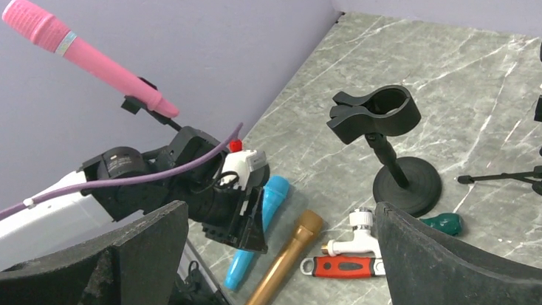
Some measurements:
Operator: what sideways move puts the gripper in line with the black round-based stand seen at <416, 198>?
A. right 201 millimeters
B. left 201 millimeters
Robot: A. right 201 millimeters
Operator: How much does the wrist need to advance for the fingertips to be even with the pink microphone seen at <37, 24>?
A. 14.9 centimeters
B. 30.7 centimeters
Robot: B. 30.7 centimeters
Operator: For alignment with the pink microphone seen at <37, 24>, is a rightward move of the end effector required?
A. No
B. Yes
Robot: A. No
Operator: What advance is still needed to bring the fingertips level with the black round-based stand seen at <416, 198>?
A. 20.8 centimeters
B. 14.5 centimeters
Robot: A. 20.8 centimeters
